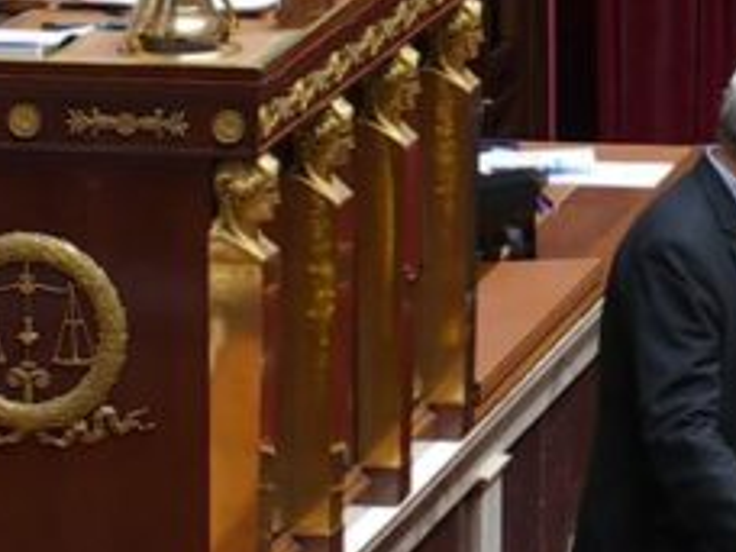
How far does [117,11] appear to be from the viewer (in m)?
11.3

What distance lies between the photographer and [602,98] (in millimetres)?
25474

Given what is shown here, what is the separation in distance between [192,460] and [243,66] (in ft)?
1.42

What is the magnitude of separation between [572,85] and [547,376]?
39.7 ft

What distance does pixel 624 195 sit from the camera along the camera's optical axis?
15401 millimetres

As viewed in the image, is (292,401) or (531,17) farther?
(531,17)

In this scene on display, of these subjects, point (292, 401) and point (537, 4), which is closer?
point (292, 401)

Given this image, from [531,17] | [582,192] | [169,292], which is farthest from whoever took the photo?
[531,17]

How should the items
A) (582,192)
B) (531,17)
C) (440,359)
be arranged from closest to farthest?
(440,359) → (582,192) → (531,17)

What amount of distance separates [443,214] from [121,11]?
1244mm

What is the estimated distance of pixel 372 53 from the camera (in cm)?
1145

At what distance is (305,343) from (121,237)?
0.78 metres

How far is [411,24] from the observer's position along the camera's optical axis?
11884mm

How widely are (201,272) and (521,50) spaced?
13.8m

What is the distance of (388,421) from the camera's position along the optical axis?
11.8 meters

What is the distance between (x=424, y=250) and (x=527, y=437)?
3.56 feet

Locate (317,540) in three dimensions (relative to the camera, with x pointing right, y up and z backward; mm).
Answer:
(-56, -298, -11161)

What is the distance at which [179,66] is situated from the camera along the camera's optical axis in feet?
33.8

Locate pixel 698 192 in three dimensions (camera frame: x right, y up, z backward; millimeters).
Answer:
(339, 86, -10127)

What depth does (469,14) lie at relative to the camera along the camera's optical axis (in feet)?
40.8

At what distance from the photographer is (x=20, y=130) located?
10.3 metres

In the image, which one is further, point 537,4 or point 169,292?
point 537,4

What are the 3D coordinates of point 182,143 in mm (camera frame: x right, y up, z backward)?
(-193, 138, -10299)
